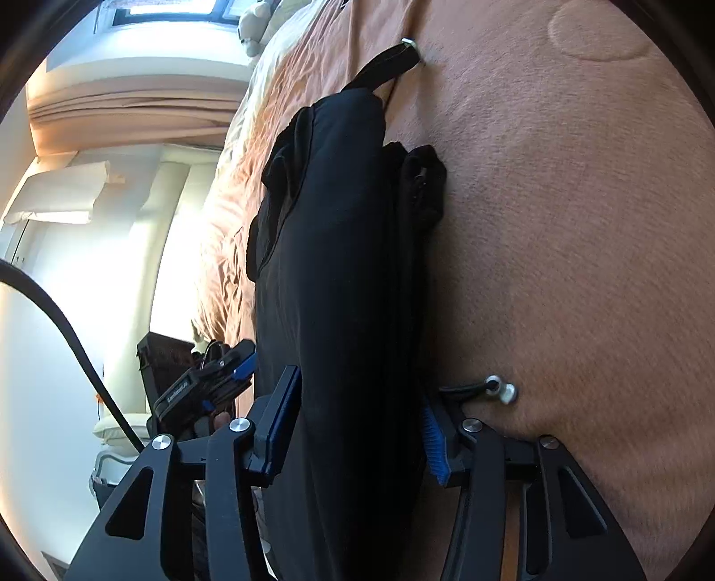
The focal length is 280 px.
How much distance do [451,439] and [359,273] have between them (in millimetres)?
55

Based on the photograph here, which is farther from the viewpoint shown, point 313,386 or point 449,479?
point 313,386

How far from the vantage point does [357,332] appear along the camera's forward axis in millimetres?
85

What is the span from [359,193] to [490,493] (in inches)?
3.72

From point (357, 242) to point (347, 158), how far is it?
0.036 meters

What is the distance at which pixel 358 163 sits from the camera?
0.095 metres

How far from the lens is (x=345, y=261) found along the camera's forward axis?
86 millimetres

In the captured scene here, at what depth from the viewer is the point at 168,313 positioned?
111.4 centimetres

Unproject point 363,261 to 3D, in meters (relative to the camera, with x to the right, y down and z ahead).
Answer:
(0.001, -0.012, 0.087)

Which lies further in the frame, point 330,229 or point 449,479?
point 330,229

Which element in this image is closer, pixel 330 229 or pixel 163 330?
pixel 330 229

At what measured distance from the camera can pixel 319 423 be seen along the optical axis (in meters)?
0.083

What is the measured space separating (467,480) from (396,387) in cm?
4.0

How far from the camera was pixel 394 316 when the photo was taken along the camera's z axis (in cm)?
9.3

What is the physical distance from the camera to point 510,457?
6.1 cm

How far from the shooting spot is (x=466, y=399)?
0.093 metres

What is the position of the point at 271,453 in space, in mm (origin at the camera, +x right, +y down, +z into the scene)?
(-23, 39, 65)

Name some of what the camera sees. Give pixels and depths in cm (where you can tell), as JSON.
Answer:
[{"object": "metal-tipped drawcord", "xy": [500, 390], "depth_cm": 8.2}, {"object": "buckle", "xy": [409, 44]}]
